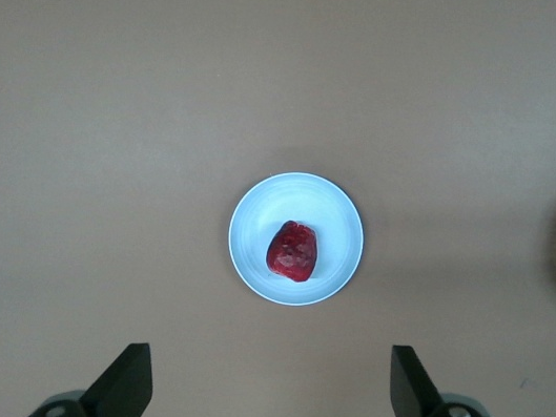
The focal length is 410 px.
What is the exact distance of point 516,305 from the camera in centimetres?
61.5

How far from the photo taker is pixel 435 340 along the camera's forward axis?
62.7 cm

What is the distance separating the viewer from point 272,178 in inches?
23.82

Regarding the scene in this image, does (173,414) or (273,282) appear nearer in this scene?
(273,282)

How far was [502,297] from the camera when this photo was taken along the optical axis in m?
0.616

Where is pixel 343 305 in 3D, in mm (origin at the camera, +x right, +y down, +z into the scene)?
(102, 151, 632)

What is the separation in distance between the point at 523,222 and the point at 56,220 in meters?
0.725

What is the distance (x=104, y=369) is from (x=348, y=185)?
19.25 inches

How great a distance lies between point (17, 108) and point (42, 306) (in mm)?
310

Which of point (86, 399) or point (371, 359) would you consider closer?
point (86, 399)

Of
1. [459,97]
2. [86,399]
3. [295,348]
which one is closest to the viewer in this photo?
[86,399]

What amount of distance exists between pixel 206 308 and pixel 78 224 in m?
0.239

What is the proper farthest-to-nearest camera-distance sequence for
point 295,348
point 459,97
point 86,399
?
point 295,348 → point 459,97 → point 86,399

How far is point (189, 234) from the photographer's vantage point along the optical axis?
2.092 ft

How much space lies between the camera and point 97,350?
0.661 m

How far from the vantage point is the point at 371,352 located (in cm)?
63.5

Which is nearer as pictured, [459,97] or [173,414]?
[459,97]

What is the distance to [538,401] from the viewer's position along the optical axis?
624 millimetres

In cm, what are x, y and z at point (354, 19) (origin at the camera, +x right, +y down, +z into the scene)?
(11.4, -28.0, 60.0)

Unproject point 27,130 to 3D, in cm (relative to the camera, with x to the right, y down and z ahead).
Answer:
(-38.3, -11.9, 64.0)

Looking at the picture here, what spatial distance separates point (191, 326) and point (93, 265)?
0.599 ft

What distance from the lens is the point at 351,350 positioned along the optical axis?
63.6 centimetres

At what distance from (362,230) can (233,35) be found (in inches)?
13.67
